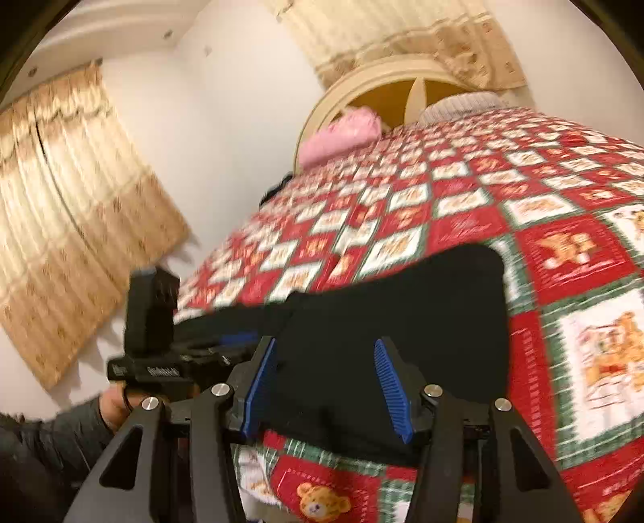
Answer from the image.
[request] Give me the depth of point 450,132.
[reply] It's about 75.5 cm away.
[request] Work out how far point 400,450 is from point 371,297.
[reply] Estimated: 13.1 cm.
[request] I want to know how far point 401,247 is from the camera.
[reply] Roughly 27.3 cm from the viewpoint.
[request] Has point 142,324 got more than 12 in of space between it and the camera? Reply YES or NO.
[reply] NO
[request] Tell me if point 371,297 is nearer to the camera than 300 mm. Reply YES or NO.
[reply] YES
